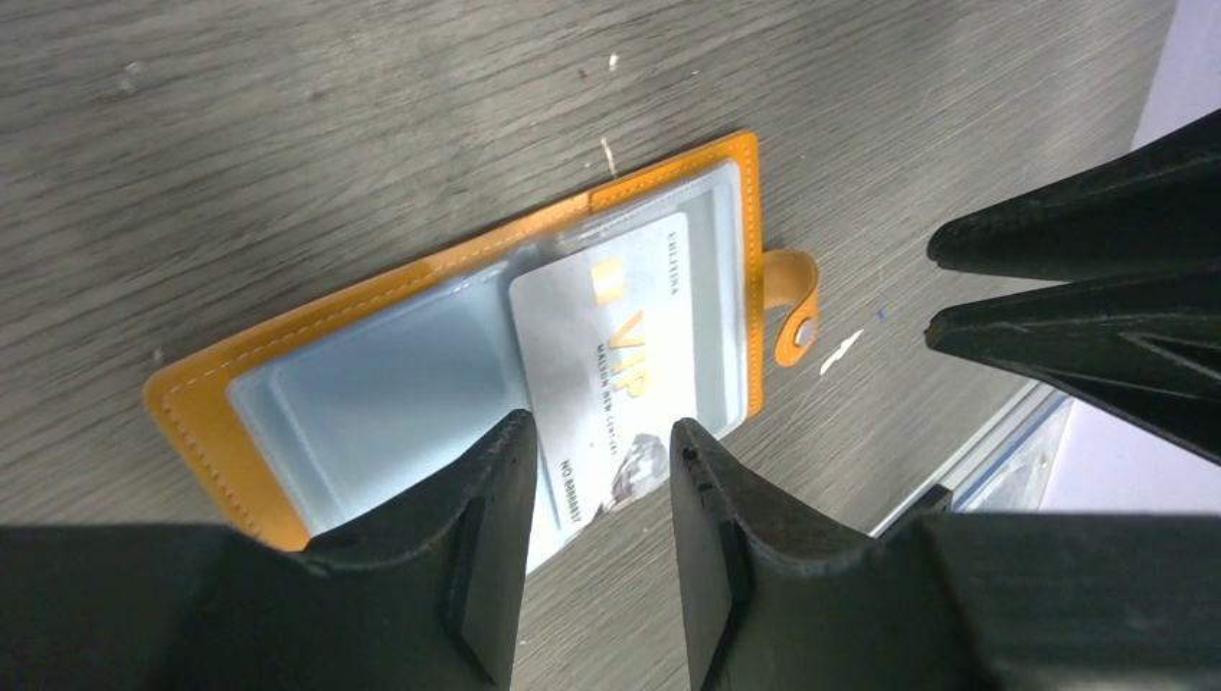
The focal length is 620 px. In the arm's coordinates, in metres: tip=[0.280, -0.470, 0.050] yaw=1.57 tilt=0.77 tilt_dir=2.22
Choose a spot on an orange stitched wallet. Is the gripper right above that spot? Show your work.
Orange stitched wallet: at (248, 373)
Going straight down, the gripper lands at: (561, 396)
Error right in the image ≈ -0.067 m
Error up in the image ≈ 0.025 m
Image right, in the arm's axes = (cos(yaw), sin(yaw)) = (cos(1.57), sin(1.57)) = (0.001, 1.000)
Image up, in the arm's axes = (-sin(yaw), cos(yaw)) = (-1.000, 0.001)
Move = error right × image right + error up × image up = -0.067 × (0.001, 1.000) + 0.025 × (-1.000, 0.001) = (-0.025, -0.067) m
New position = tip + move = (0.280, -0.470) + (-0.025, -0.067) = (0.255, -0.537) m
Distance to move = √((-0.025)² + (-0.067)²) = 0.072 m
Lined up (within 0.02 m)? 0.072 ≥ 0.02, so no
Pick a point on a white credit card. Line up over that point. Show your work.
White credit card: at (599, 303)
Going straight down, the gripper lands at: (561, 396)
Error right in the image ≈ 0.011 m
Error up in the image ≈ 0.024 m
Image right, in the arm's axes = (cos(yaw), sin(yaw)) = (cos(1.57), sin(1.57)) = (0.001, 1.000)
Image up, in the arm's axes = (-sin(yaw), cos(yaw)) = (-1.000, 0.001)
Move = error right × image right + error up × image up = 0.011 × (0.001, 1.000) + 0.024 × (-1.000, 0.001) = (-0.024, 0.011) m
New position = tip + move = (0.280, -0.470) + (-0.024, 0.011) = (0.256, -0.459) m
Distance to move = √((-0.024)² + 0.011²) = 0.026 m
Already lined up (within 0.02 m)? 0.026 ≥ 0.02, so no
